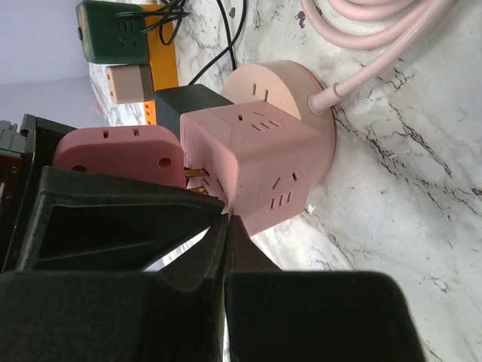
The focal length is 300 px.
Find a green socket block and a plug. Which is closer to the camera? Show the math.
Green socket block: at (113, 41), depth ≈ 29.6 cm
Plug: at (260, 154), depth ≈ 13.8 cm
Compare the depths: 13.8 < 29.6
Closer to the camera: plug
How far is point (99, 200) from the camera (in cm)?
10.5
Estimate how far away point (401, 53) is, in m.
0.136
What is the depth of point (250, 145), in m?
0.140
